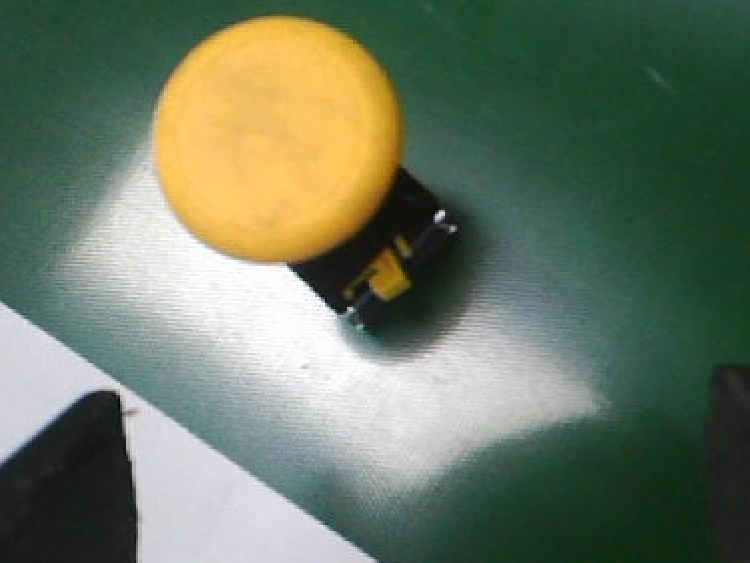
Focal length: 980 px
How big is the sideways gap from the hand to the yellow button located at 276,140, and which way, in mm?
22 mm left to line up with the yellow button located at 276,140.
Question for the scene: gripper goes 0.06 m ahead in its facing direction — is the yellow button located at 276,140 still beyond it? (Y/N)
N
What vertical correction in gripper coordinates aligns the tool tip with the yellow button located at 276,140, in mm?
In the tool frame, the vertical correction needed to align with the yellow button located at 276,140 is 28 mm up.
